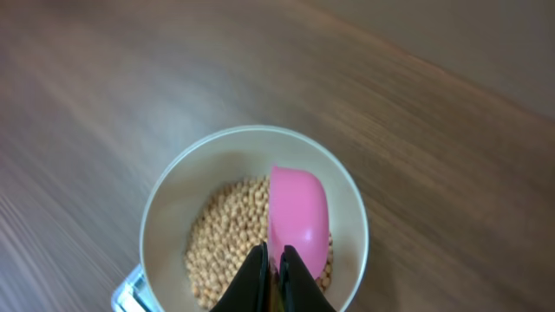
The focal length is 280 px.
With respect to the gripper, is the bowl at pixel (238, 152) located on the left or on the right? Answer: Left
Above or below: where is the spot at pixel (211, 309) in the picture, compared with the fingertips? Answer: Below
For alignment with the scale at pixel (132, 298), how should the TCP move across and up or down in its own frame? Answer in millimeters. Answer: 138 mm to the left; 166 mm down
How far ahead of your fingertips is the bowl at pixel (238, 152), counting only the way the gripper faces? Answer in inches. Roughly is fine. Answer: About 7 in
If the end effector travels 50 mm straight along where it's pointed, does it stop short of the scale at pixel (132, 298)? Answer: Yes
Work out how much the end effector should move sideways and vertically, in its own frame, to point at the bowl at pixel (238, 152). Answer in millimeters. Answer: 35 mm to the left; 35 mm down
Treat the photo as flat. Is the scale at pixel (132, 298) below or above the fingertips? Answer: Below
